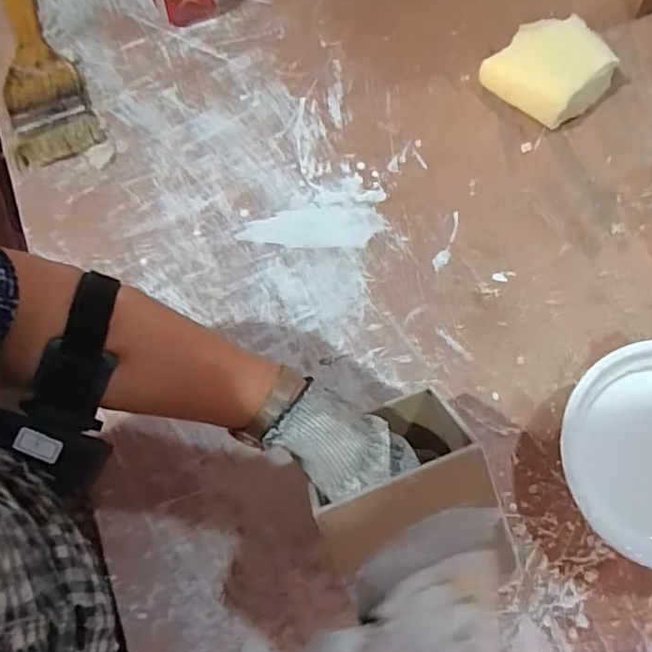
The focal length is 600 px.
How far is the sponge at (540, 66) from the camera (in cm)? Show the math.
Edges: (512, 107), (594, 31)
Real span: about 11.1 cm
Span in pixels = sqrt((594 - 512)^2 + (107 - 31)^2) = 112 px
Distance from the camera = focal length * real span / span in pixels = 600 * 11.1 / 112 = 59.5 cm
